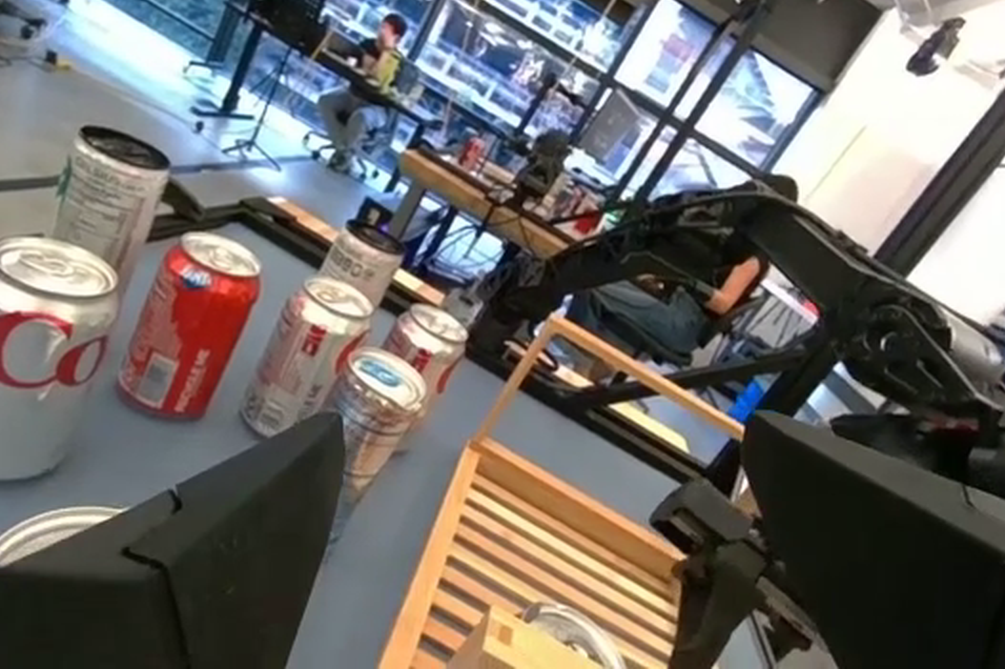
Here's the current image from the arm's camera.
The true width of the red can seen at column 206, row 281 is 59 mm.
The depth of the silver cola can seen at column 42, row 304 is 293 mm.
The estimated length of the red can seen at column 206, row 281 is 126 mm.
